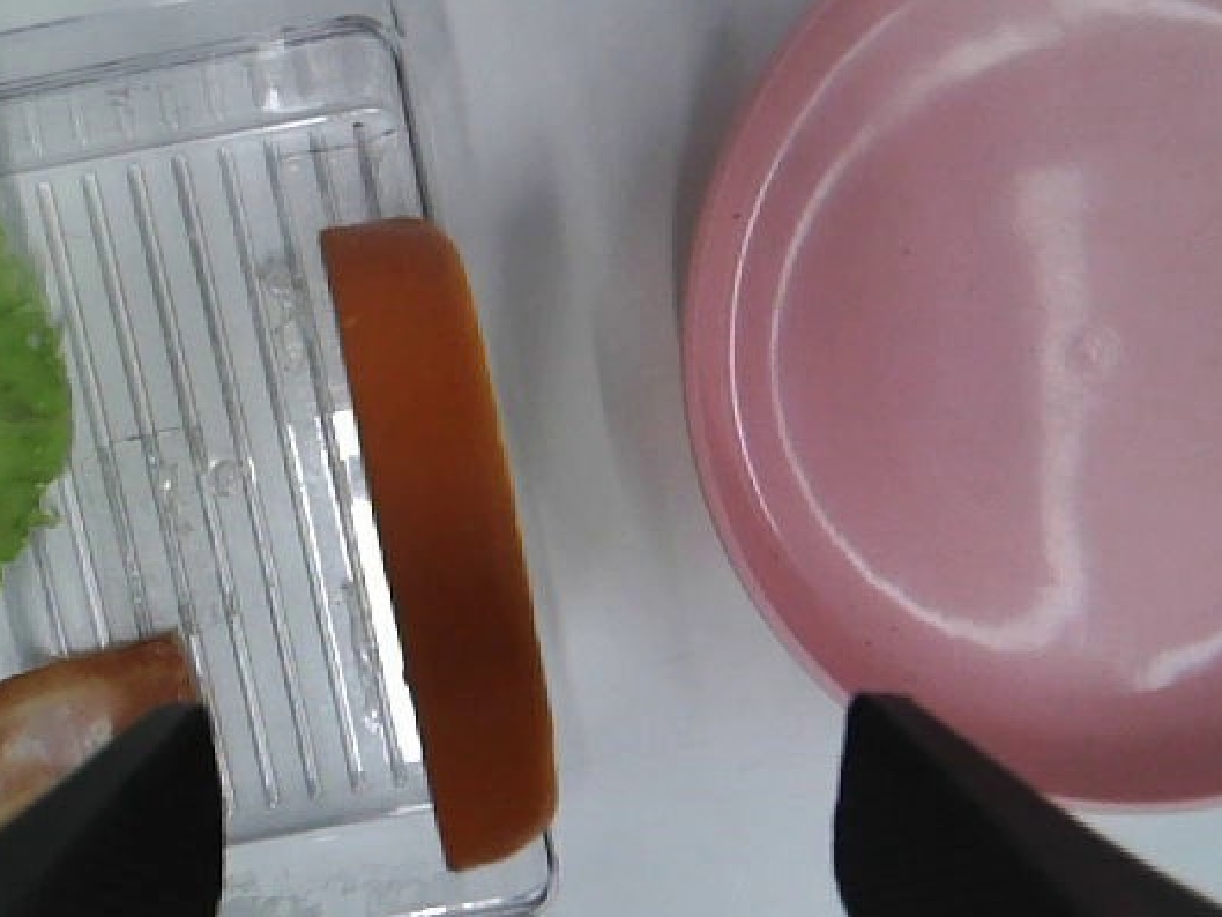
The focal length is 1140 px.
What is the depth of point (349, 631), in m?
0.29
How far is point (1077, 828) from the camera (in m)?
0.09
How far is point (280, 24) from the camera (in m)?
0.27
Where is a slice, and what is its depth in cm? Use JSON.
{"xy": [403, 299], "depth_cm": 14.9}
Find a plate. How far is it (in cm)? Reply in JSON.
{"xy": [978, 299], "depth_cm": 27.3}
